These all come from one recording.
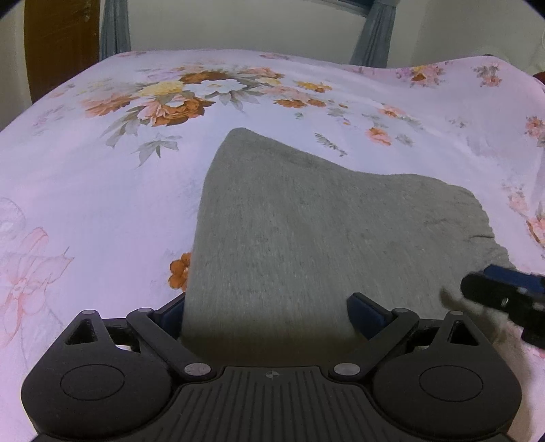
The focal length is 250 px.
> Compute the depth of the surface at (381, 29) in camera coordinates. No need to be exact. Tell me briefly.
It's 1258 mm away.
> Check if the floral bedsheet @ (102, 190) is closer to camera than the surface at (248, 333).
no
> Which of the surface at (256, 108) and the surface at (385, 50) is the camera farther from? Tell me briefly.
It would be the surface at (385, 50).
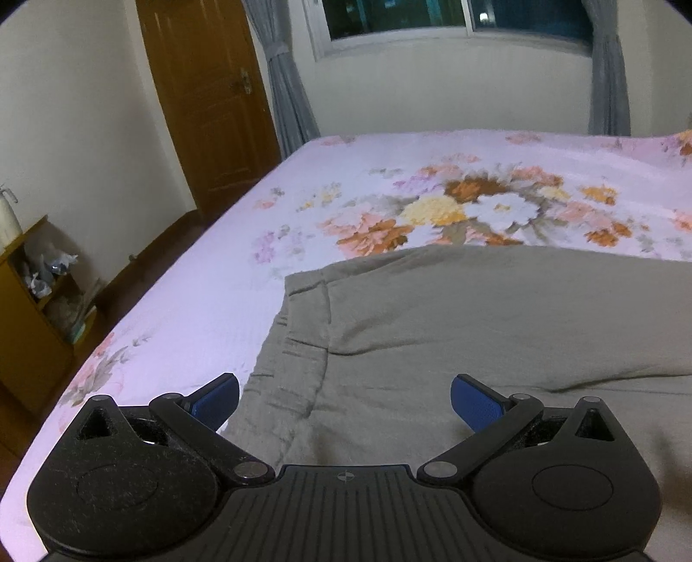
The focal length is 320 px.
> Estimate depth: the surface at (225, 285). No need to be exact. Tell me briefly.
436 mm, roughly.
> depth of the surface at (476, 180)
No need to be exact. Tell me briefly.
It's about 575 mm away.
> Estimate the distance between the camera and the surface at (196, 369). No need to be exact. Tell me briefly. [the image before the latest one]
Its depth is about 61 mm.
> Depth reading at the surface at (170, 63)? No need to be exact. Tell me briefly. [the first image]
634 mm.
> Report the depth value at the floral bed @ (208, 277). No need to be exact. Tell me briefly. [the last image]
Its depth is about 464 mm.
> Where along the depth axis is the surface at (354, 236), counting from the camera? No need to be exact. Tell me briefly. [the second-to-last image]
Somewhere near 173 mm.
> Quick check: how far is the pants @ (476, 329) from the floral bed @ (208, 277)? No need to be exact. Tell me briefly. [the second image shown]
About 384 mm, straight-line.
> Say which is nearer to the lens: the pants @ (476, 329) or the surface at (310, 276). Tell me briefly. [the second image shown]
It looks like the pants @ (476, 329) is nearer.
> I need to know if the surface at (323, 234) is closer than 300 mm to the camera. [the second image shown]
no
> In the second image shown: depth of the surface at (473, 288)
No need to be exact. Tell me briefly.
About 321 mm from the camera.
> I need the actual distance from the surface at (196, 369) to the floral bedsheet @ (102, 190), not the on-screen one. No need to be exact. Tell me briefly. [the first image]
The distance is about 244 mm.
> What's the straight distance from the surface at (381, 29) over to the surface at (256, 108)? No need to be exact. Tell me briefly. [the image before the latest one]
Looks like 1742 mm.
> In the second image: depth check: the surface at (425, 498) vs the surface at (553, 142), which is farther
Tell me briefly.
The surface at (553, 142) sits farther back.
